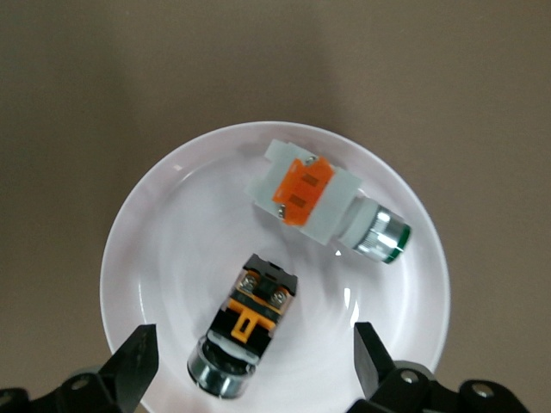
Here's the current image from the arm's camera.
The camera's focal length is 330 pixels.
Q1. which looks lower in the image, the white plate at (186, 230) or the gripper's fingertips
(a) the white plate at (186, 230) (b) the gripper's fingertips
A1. b

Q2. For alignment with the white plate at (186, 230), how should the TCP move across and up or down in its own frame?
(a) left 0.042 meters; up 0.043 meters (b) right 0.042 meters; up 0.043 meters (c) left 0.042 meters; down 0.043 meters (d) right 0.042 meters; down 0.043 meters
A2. a

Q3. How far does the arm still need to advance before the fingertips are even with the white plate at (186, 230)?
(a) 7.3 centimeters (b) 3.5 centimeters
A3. b

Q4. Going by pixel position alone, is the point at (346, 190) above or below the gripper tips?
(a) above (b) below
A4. a

